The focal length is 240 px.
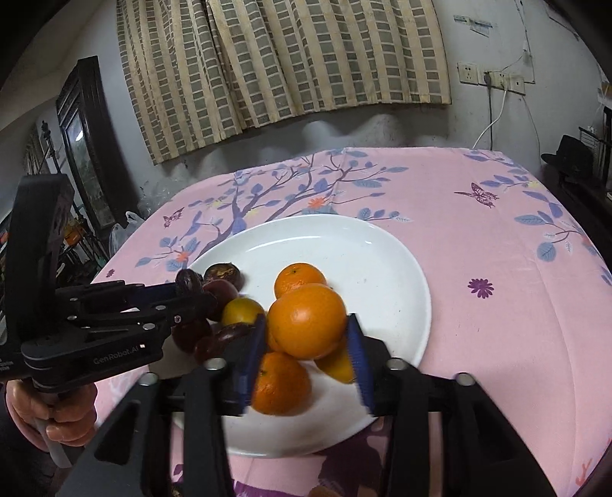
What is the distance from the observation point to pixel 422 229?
0.847 feet

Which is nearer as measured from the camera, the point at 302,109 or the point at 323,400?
the point at 323,400

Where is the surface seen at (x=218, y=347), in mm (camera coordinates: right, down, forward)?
(-62, 60, 147)

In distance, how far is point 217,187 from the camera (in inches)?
20.99

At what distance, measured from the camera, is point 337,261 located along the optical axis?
0.245 m

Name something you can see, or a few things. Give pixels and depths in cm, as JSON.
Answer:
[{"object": "orange", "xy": [306, 321], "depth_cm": 10.1}]

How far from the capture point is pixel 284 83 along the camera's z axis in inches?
26.30

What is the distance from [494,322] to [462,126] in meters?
0.932

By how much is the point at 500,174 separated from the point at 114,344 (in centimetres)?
54.7

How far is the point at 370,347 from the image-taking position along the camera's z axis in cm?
8.7

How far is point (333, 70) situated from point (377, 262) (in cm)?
77.9

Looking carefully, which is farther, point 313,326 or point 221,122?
point 221,122

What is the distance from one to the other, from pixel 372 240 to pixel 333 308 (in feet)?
0.470

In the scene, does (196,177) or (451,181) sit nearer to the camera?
(451,181)

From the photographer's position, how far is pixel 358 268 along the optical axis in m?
0.229

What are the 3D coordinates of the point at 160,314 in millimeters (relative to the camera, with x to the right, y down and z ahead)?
(-88, 32, 119)

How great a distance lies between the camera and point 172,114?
2.705ft

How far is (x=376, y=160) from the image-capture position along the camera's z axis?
0.436m
